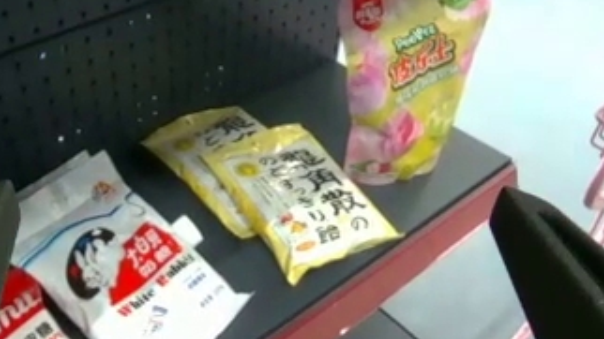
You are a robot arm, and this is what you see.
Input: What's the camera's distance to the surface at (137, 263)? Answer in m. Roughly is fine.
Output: 0.52
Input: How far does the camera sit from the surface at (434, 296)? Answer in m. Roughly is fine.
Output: 1.20
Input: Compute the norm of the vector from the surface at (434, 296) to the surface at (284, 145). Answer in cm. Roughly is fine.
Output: 64
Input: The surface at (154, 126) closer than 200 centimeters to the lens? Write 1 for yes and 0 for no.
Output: 1
